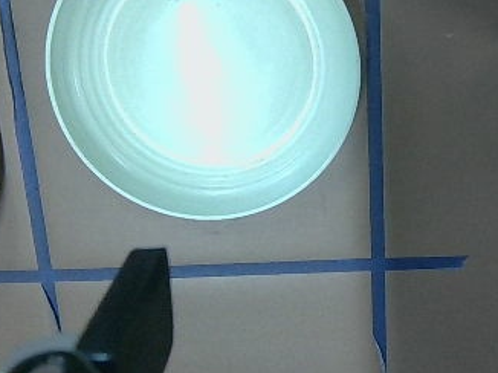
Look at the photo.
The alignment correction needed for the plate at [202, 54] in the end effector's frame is 10 cm left and 0 cm up.
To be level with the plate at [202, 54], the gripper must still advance 31 cm.
